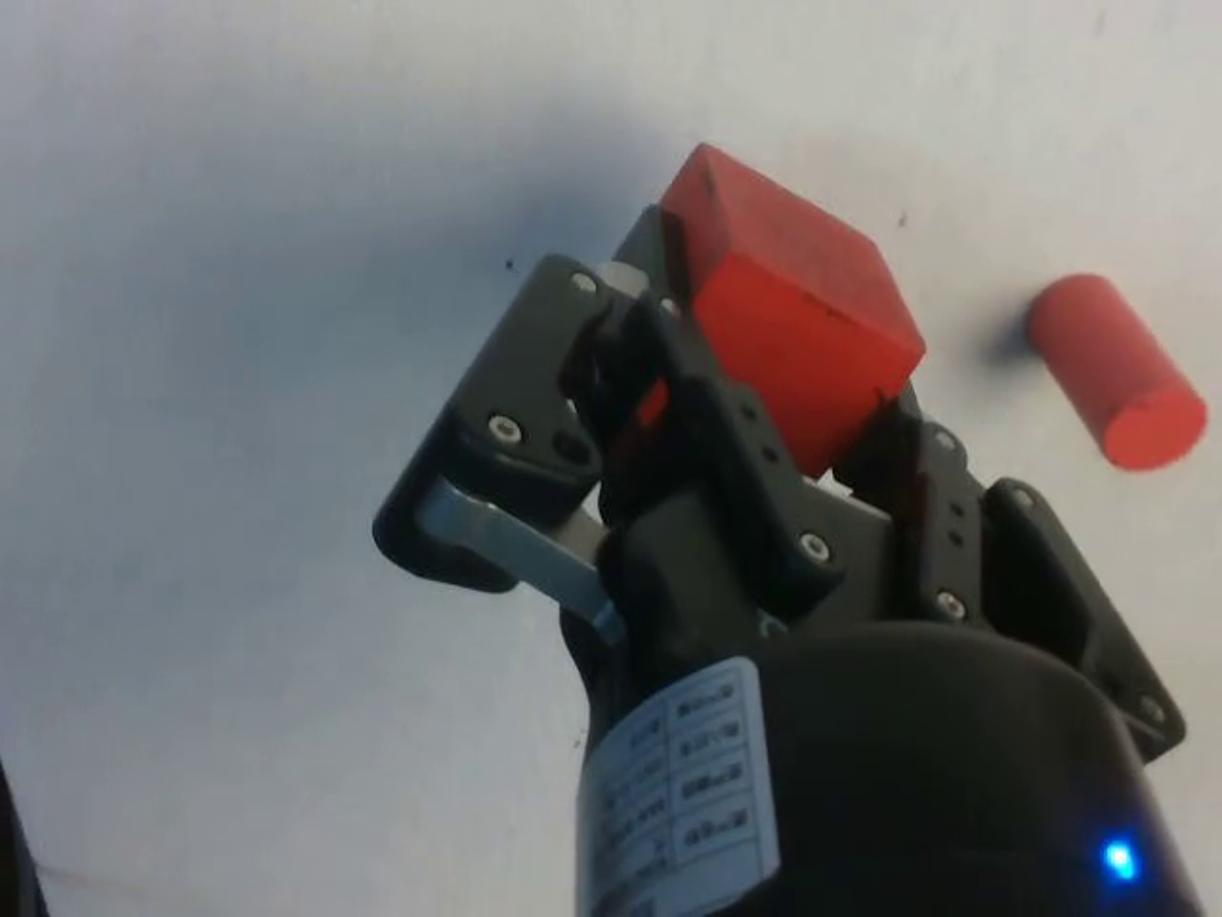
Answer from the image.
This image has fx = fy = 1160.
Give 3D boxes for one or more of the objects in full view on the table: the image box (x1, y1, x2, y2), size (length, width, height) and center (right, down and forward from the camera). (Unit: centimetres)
red cylinder: [1027, 275, 1207, 470], [2.7, 2.7, 6.0], [14.4, -2.8, 34.0] cm

